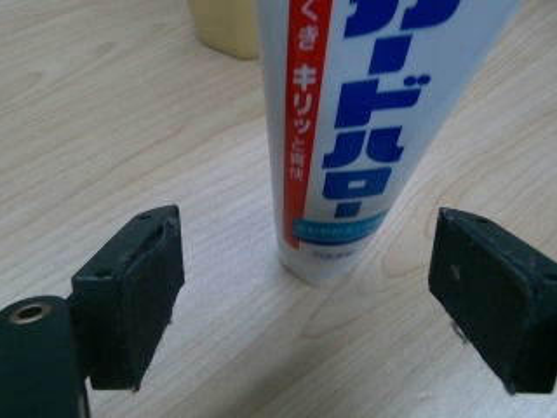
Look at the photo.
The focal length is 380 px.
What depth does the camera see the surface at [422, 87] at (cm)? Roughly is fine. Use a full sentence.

Relative to the camera, the surface at [422, 87] sits at a depth of 8 centimeters.

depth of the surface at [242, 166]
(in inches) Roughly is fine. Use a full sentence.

Measured from the camera, the surface at [242, 166] is 8 inches away.

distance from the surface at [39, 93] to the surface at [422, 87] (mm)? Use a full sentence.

The distance from the surface at [39, 93] to the surface at [422, 87] is 228 millimeters.

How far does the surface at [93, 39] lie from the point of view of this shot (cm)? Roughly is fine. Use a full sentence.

The camera is separated from the surface at [93, 39] by 25 centimeters.

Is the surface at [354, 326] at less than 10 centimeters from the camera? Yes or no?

no

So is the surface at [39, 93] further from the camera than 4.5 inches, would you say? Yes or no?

yes

